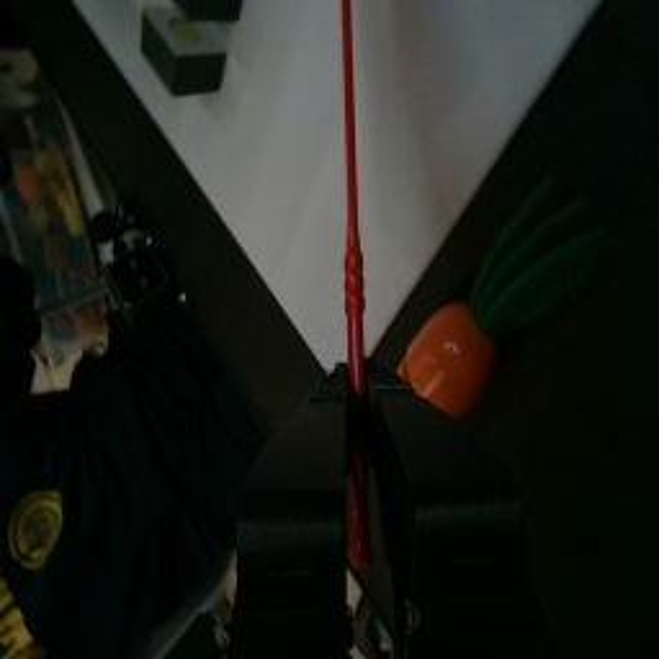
distance camera the surface at 361,382
A. 7 cm
B. 12 cm
B
Estimate the real-world distance between the surface at 621,52 and the surface at 588,343.
A. 5 cm
B. 3 cm
C. 2 cm
D. 9 cm
D
How far apart, point to point, are the surface at 361,382 and the surface at 232,60?
A. 6 cm
B. 19 cm
C. 13 cm
D. 9 cm
B
Which one is deeper in the image, the surface at 320,117 or the surface at 572,364?
A. the surface at 320,117
B. the surface at 572,364
A
I'd like the distance from the camera to the surface at 371,168.
A. 21 cm
B. 41 cm
C. 79 cm
A
